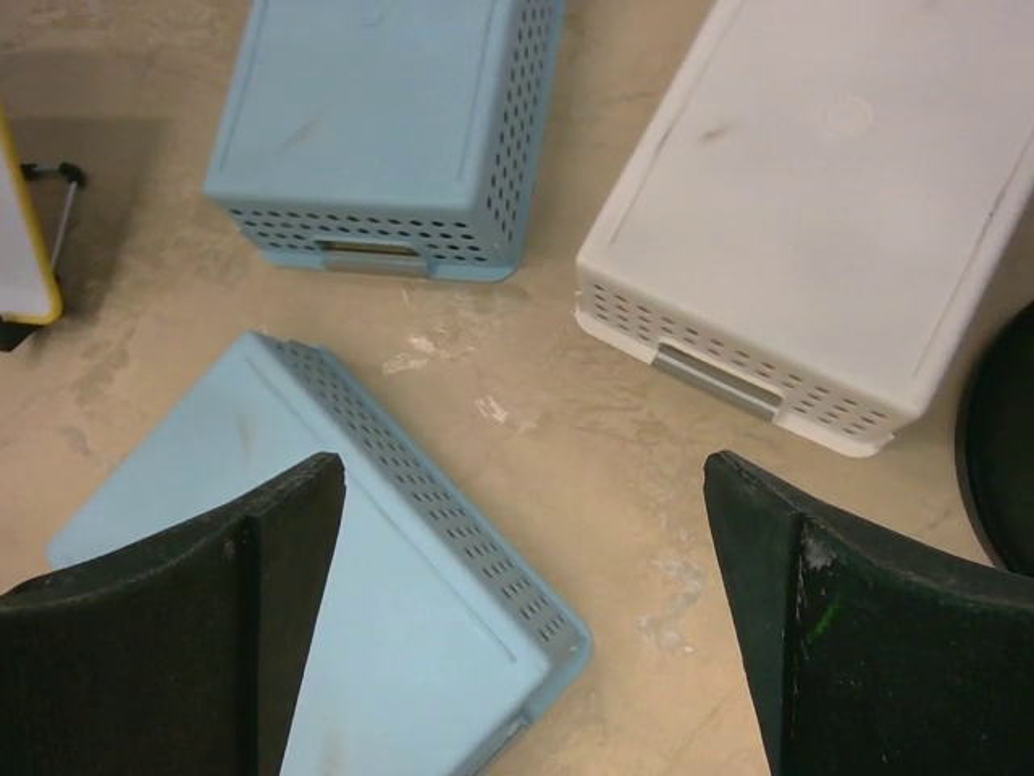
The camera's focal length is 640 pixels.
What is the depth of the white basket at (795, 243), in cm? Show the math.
Physical size ≈ 18.7 cm
Edges: (665, 99), (997, 258)
Size in pixels = √((997 - 665)² + (258 - 99)²) = 368 px
Depth = focal length × physical size / size in pixels = 640 × 18.7 / 368 = 32.5 cm
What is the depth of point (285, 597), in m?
0.114
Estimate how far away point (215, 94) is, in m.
0.532
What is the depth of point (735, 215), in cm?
33.2
